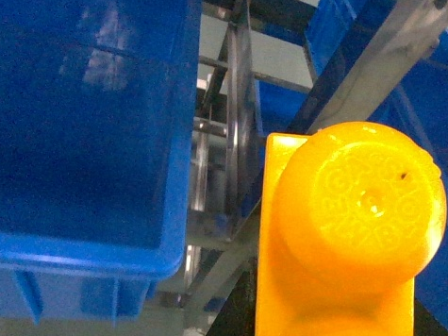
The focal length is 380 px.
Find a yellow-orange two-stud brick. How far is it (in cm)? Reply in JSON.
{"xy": [346, 277], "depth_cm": 6.3}
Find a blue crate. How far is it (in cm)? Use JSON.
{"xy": [74, 126], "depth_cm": 50.3}
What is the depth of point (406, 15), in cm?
22.1
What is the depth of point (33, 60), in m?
0.537
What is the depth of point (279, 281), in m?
0.072
